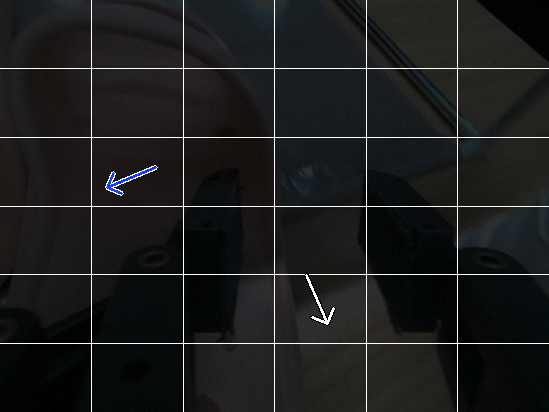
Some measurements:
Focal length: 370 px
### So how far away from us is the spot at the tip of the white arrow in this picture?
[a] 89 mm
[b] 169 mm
[b] 169 mm

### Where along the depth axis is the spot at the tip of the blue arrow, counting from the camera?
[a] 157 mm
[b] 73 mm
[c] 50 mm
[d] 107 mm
[a] 157 mm

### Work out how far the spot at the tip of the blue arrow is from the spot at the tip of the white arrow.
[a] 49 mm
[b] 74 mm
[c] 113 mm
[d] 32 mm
[c] 113 mm

